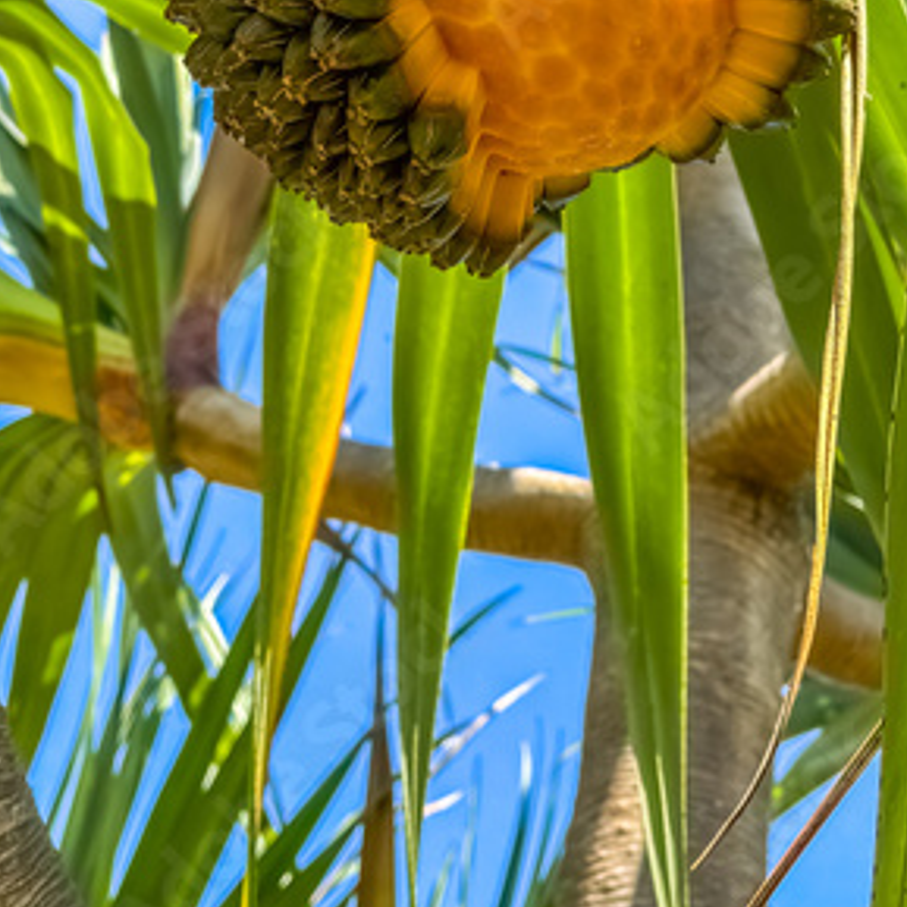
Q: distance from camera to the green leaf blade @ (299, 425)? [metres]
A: 0.969
